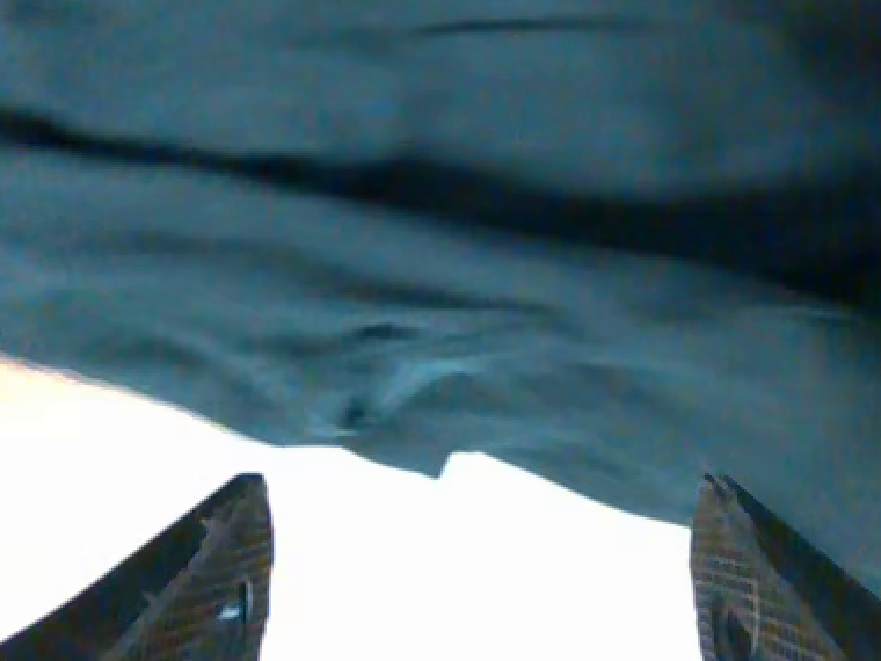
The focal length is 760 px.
Operator: how far is the garment at pixel (552, 156) off the gripper centerline, left or right?
Robot: 0.7 inches right
Operator: How far to go forward till I'm level with the garment at pixel (552, 156)?
Robot: Approximately 4.3 inches
Operator: Please tell me how far I should go up or down in the tool frame to center on the garment at pixel (552, 156).
Robot: 0.6 inches up
